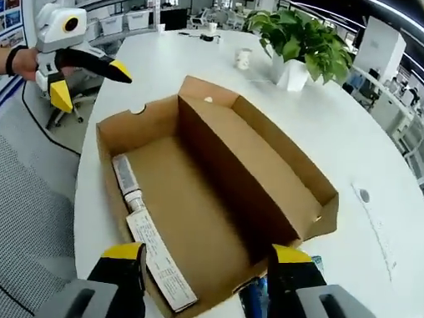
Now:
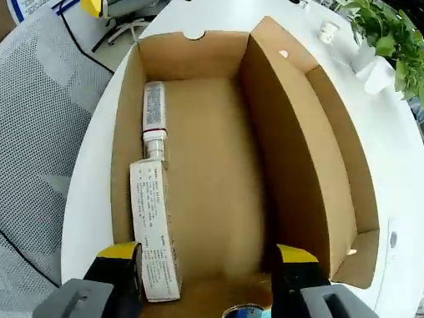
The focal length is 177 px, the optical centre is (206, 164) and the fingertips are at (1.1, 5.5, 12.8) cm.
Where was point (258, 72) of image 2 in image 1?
[192, 123]
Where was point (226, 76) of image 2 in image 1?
[170, 134]
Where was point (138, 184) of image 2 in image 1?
[137, 229]
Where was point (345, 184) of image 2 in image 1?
[292, 176]
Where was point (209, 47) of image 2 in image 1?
[151, 116]
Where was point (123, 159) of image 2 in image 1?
[120, 216]
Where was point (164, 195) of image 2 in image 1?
[157, 231]
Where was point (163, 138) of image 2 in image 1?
[140, 196]
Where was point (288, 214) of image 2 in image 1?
[251, 214]
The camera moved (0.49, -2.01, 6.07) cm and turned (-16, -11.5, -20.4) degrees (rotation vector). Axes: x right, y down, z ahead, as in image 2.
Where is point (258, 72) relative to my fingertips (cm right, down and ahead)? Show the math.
Match in image 1: (192, 123)
Lens distortion: too large to triangulate
Estimated depth ≈ 19.1 cm
Right of the camera ≈ 6.4 cm
Down from the camera ≈ -11.5 cm
From the fingertips = (right, down, depth) − fingertips = (6.4, -11.5, 19.1) − (1.1, 5.5, 12.8) = (5.3, -17.0, 6.3) cm
If I closed now, would that point be between the fingertips? no
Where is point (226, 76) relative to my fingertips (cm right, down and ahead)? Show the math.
Match in image 1: (170, 134)
Lens distortion: too large to triangulate
Estimated depth ≈ 25.2 cm
Right of the camera ≈ 3.2 cm
Down from the camera ≈ -13.9 cm
From the fingertips = (right, down, depth) − fingertips = (3.2, -13.9, 25.2) − (1.1, 5.5, 12.8) = (2.1, -19.4, 12.4) cm
If I closed now, would that point be between the fingertips? no
